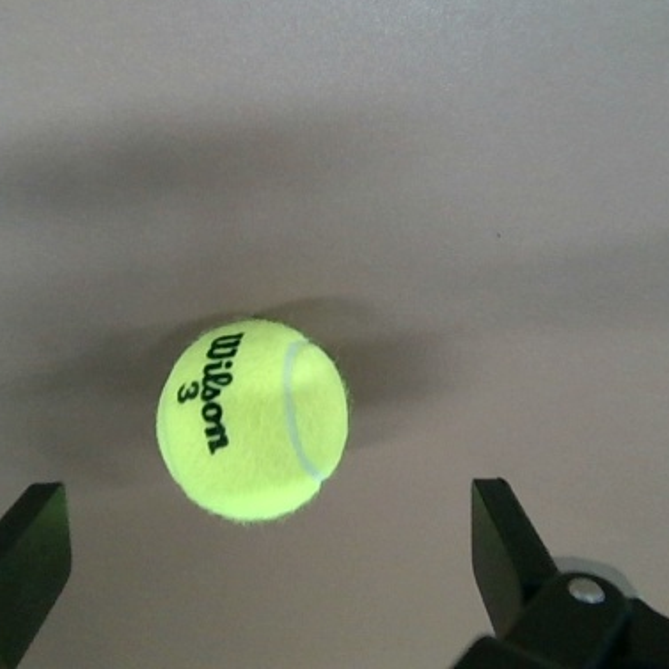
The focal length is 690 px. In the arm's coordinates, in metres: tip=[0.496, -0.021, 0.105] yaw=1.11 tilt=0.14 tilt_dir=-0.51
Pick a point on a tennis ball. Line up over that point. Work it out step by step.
Tennis ball: at (251, 425)
Where the gripper would land: (283, 368)
Gap right in the picture ~ -0.010 m
Gap up in the picture ~ -0.013 m
Picture right, in the arm's axes = (cos(yaw), sin(yaw)) = (cos(1.11), sin(1.11)) = (0.445, 0.896)
Picture up, in the arm's axes = (-sin(yaw), cos(yaw)) = (-0.896, 0.445)
Move = gap right * picture right + gap up * picture up = -0.010 * (0.445, 0.896) + (-0.013) * (-0.896, 0.445) = (0.007, -0.015) m
Goal = tip + move = (0.496, -0.021) + (0.007, -0.015) = (0.503, -0.036) m
Distance to move = sqrt(0.007**2 + (-0.015)**2) = 0.017 m
Lined up before the move (within 0.02 m)? 0.017 < 0.02, so yes
